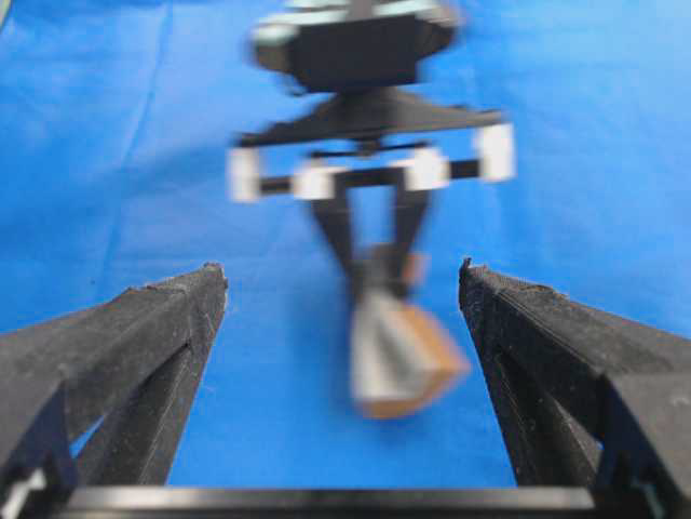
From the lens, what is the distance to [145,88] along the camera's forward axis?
58.0 cm

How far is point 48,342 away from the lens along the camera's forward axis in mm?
106

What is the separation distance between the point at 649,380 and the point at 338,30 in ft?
0.708

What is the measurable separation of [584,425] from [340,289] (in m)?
0.339

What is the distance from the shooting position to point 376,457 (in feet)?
1.202

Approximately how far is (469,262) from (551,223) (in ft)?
0.217

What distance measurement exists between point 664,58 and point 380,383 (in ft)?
1.270

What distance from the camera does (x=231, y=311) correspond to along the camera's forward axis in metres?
0.432

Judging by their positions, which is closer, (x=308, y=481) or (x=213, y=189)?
(x=308, y=481)

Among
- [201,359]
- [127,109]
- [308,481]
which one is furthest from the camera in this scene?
[127,109]

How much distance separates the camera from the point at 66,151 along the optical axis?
0.537 m

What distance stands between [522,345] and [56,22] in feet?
2.166

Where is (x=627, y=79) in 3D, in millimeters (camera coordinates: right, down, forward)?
(228, -136, 531)

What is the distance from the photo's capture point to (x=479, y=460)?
36.0 cm

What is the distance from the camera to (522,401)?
5.24 inches

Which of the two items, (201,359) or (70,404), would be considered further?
(201,359)

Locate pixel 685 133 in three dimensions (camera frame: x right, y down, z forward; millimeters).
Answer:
(252, -87, 490)

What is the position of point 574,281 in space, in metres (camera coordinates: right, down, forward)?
(0.148, 0.016, 0.420)

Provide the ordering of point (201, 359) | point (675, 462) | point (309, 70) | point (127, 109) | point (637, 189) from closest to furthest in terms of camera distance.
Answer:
1. point (675, 462)
2. point (201, 359)
3. point (309, 70)
4. point (637, 189)
5. point (127, 109)

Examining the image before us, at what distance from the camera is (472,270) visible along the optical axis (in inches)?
6.17

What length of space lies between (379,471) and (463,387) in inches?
2.66

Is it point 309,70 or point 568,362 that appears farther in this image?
point 309,70

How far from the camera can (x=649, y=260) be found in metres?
0.424
